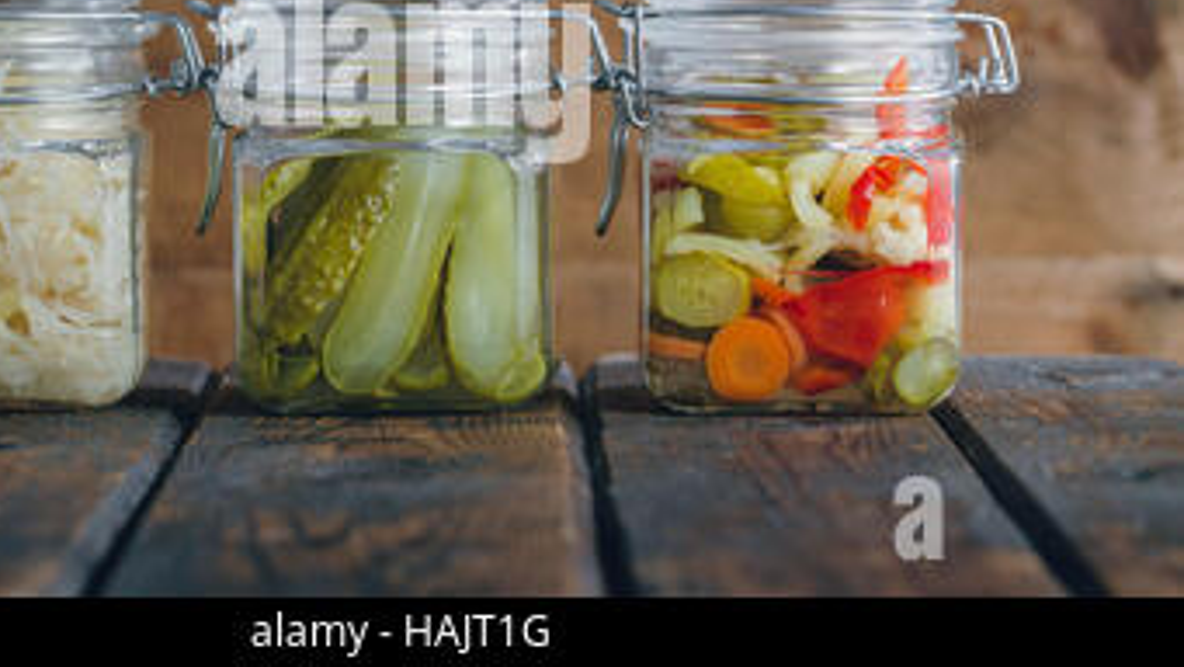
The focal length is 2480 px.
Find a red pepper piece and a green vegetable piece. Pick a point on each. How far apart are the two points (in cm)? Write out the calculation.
Red pepper piece: at (859, 310), depth ≈ 69.7 cm
Green vegetable piece: at (397, 276), depth ≈ 69.6 cm
Offset in the image plane ≈ 13.0 cm
Depth offset = 69.7 - 69.6 = 0.1 cm
Distance = sqrt(offset in the image plane^2 + depth offset^2) = sqrt(13.0^2 + 0.1^2) = 13.0 cm
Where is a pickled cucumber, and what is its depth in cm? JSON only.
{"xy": [494, 286], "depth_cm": 70.5}
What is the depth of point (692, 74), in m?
0.728
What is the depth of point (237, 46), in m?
0.738
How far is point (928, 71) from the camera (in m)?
0.727
